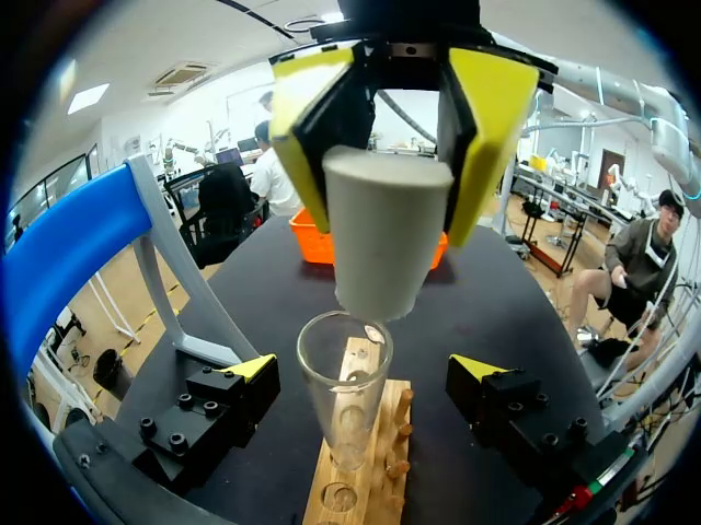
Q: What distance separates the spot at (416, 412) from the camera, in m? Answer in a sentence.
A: The distance between the lens and the spot at (416, 412) is 0.215 meters.
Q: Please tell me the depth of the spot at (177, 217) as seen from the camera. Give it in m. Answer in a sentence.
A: The depth of the spot at (177, 217) is 3.157 meters.
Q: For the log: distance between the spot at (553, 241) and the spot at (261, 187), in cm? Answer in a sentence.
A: From the spot at (553, 241) to the spot at (261, 187) it is 333.9 centimeters.
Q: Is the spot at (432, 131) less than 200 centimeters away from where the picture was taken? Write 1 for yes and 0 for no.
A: 0
